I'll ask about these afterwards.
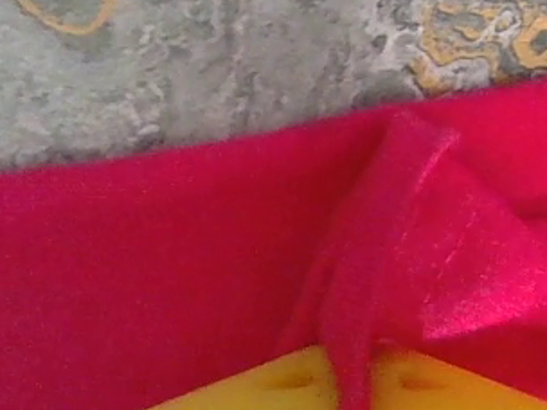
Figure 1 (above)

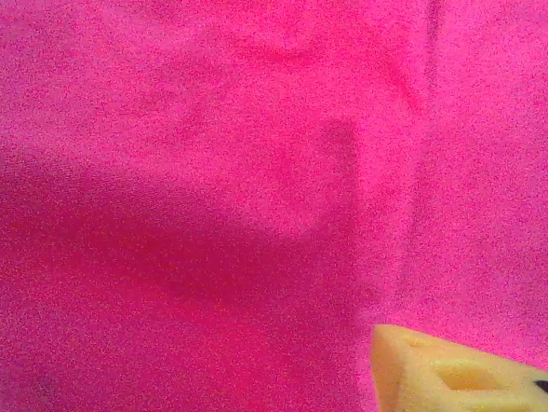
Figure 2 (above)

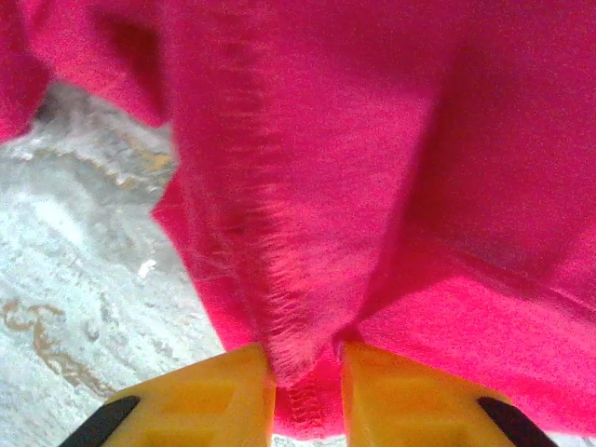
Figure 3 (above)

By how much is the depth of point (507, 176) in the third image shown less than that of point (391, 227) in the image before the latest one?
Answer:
2.3 in.
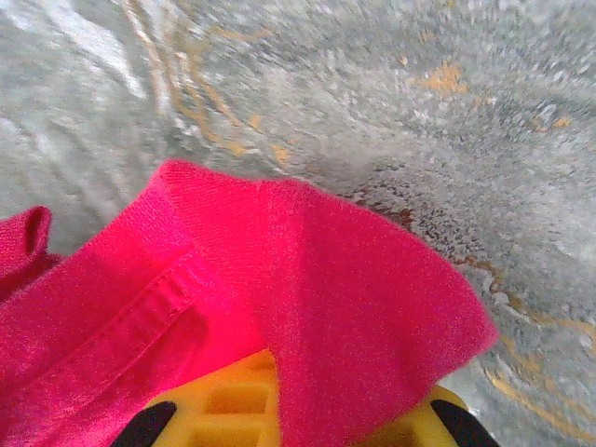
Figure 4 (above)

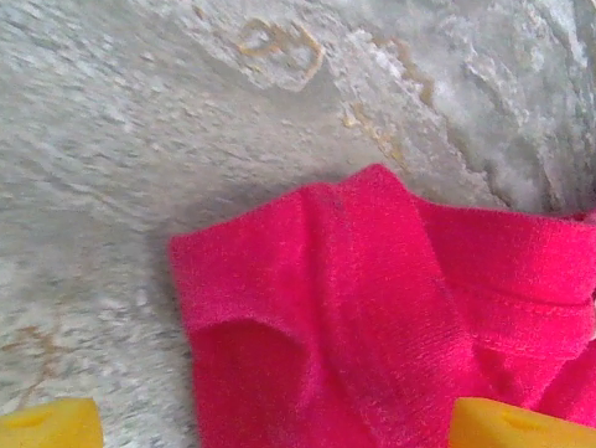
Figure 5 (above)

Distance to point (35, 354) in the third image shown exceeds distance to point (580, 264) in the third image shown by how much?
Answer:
~1.0 in.
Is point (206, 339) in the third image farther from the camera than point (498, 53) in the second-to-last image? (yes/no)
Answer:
Yes.
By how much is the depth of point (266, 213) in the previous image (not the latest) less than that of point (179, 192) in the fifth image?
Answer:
0.9 in.
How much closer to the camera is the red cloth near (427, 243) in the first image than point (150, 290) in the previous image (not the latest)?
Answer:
0.8 in.
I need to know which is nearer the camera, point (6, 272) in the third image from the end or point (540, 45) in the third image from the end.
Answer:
Point (540, 45) in the third image from the end.
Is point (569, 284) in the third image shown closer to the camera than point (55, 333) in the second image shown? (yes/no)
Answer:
Yes.
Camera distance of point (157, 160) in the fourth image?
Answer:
~5.0 in.
